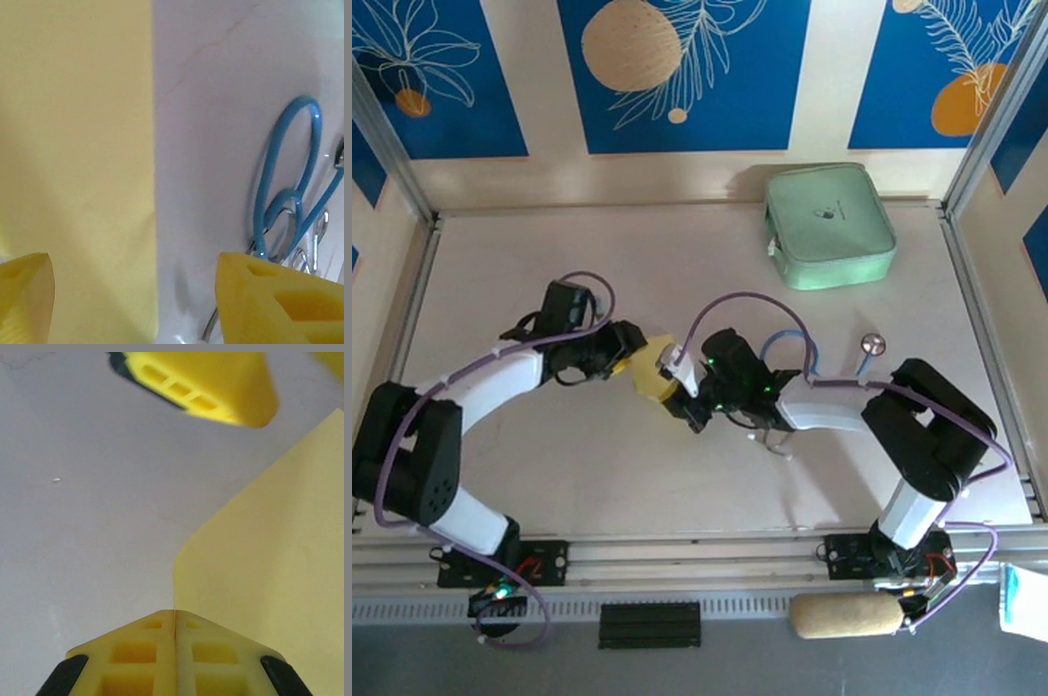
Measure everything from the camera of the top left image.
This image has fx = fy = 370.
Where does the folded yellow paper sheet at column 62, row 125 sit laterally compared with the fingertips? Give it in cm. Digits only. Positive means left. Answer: 3.1
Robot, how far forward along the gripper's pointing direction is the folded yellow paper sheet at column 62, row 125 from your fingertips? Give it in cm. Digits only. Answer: 8.0
